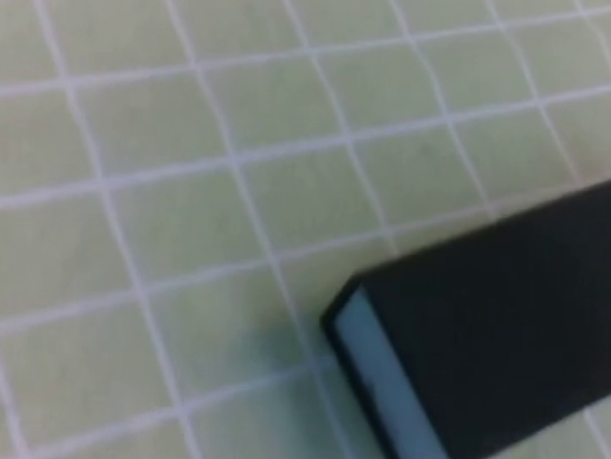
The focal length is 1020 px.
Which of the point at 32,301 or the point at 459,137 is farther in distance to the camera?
the point at 459,137

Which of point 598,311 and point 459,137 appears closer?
point 598,311

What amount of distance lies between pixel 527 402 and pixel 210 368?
101 mm

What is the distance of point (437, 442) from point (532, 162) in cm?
15.6

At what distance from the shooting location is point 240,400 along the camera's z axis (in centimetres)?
32.4

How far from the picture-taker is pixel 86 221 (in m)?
0.341

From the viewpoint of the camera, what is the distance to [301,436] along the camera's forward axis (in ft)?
1.060

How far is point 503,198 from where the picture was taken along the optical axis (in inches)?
15.63

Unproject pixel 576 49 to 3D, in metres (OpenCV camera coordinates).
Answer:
(0.119, -0.079, 0.449)

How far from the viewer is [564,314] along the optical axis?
0.331 m

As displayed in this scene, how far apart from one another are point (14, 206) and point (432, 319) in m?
0.140

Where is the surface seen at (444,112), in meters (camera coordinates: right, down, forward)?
(0.056, -0.047, 0.409)

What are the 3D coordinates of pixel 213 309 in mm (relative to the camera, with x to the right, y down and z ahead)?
(-30, 27, 338)

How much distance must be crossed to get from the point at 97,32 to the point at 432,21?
0.457ft

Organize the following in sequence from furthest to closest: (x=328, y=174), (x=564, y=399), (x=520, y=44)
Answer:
(x=520, y=44) → (x=328, y=174) → (x=564, y=399)

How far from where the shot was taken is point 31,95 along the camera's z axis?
0.358 metres

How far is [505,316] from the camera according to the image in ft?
1.064

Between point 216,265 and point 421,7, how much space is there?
15.7 cm

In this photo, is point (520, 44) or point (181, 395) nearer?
point (181, 395)

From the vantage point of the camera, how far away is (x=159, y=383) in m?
0.320

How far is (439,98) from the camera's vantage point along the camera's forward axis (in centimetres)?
41.1

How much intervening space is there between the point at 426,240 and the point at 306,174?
0.051 m

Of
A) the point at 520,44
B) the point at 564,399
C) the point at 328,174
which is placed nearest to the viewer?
the point at 564,399
